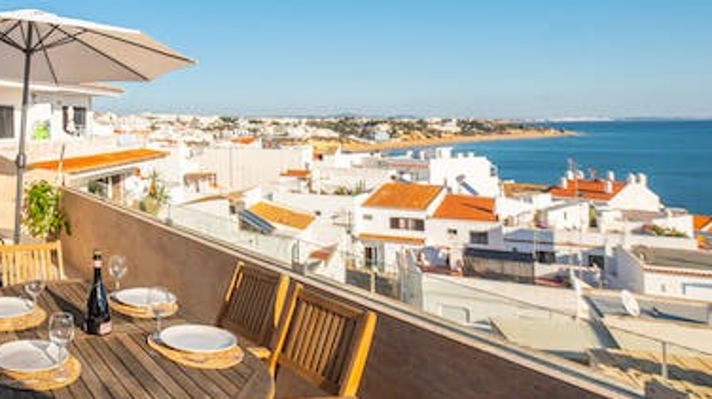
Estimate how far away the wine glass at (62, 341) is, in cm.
254.7
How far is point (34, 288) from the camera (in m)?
3.38
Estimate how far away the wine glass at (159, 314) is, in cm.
328.4
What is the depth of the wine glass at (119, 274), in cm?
341.0
